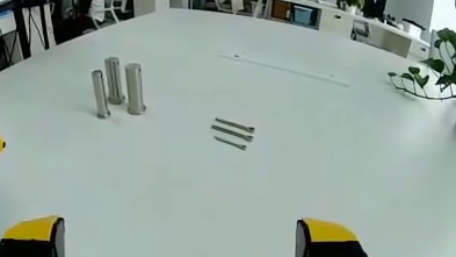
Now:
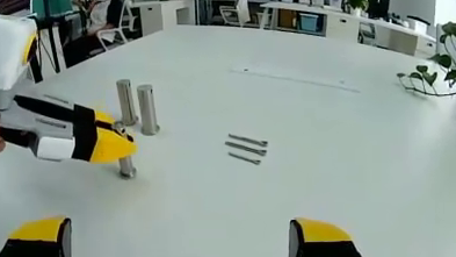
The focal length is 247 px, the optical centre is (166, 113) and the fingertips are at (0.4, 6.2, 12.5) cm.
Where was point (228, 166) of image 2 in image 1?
[214, 151]
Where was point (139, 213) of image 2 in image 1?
[123, 195]
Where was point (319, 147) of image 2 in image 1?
[307, 137]
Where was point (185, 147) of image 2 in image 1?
[171, 128]
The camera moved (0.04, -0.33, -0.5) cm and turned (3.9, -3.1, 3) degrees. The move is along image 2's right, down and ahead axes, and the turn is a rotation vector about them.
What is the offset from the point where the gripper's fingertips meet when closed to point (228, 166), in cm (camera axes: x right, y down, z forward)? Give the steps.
Same point in image 1: (214, 151)
Lens distortion: small
With the camera's turn undone = (214, 151) rotated by (-3.9, 3.1, -3) degrees = (231, 166)
Shift in x = 231 − 228 = 3 px, too small to triangulate
Estimated depth ≈ 25.8 cm
Right of the camera ≈ 6.7 cm
Down from the camera ≈ 5.7 cm
Offset = (right, down, depth) − fingertips = (6.7, 5.7, 25.8) − (0.4, 6.2, 12.5) = (6.3, -0.5, 13.3) cm
Would the fingertips close on that exact spot? no
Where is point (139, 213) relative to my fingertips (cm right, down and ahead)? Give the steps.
Same point in image 1: (123, 195)
Lens distortion: small
With the camera's turn undone = (123, 195) rotated by (-3.9, 3.1, -3) degrees = (141, 215)
Shift in x = 141 − 139 = 2 px, too small to triangulate
Estimated depth ≈ 21.2 cm
Right of the camera ≈ -2.5 cm
Down from the camera ≈ 9.1 cm
Offset = (right, down, depth) − fingertips = (-2.5, 9.1, 21.2) − (0.4, 6.2, 12.5) = (-2.9, 2.9, 8.7) cm
Would the fingertips close on that exact spot? no
